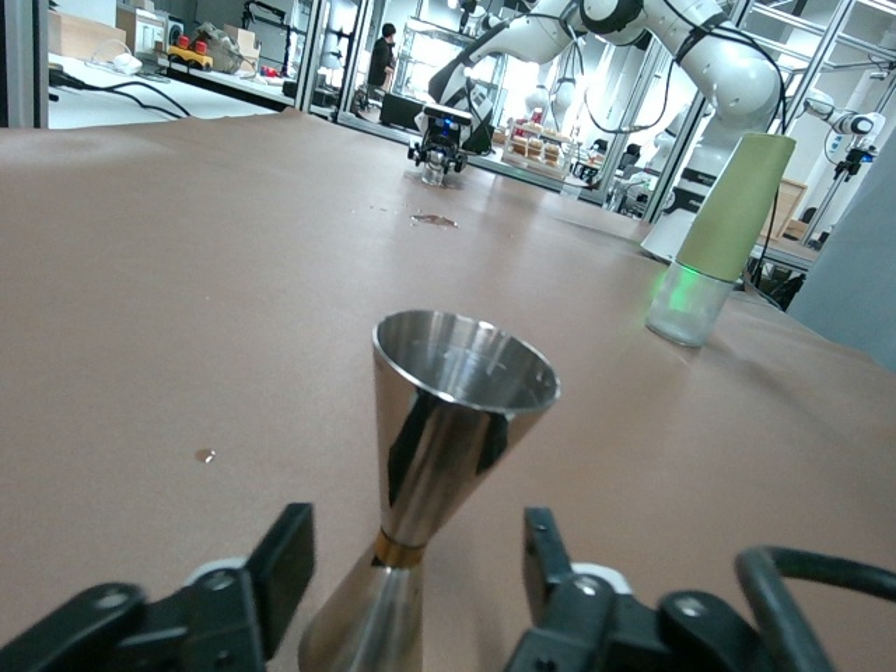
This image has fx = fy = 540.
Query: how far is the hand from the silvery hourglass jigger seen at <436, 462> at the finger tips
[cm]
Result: 4.9
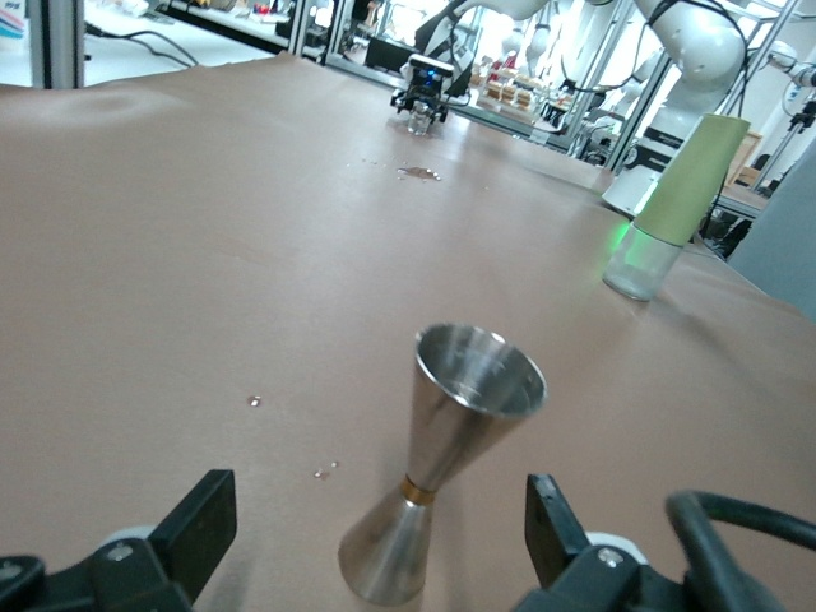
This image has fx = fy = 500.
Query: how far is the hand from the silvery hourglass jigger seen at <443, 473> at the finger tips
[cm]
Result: 2.9
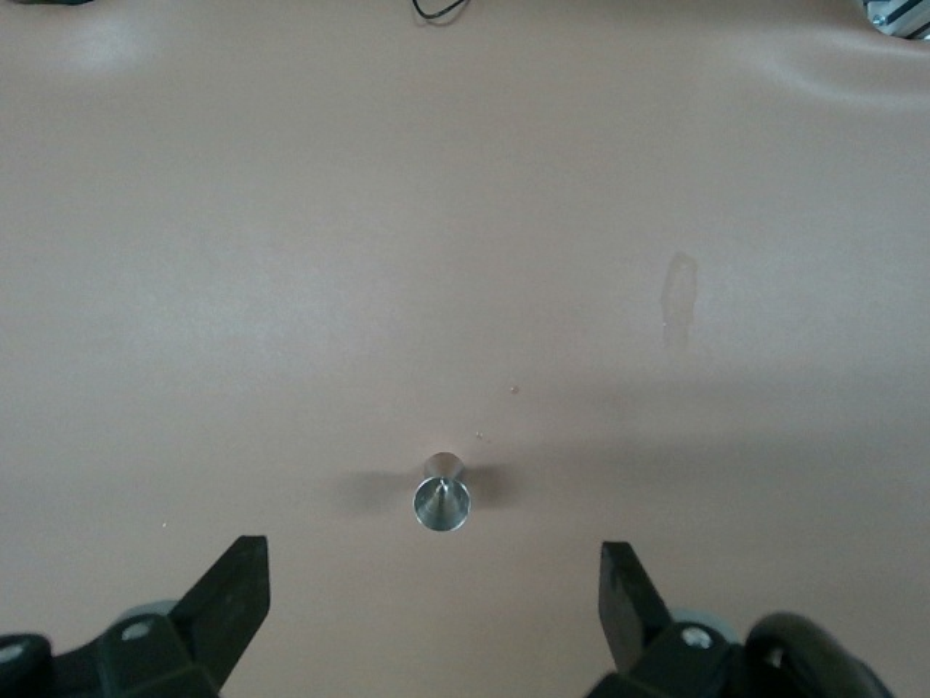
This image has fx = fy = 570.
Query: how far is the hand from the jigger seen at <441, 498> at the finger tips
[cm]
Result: 33.3
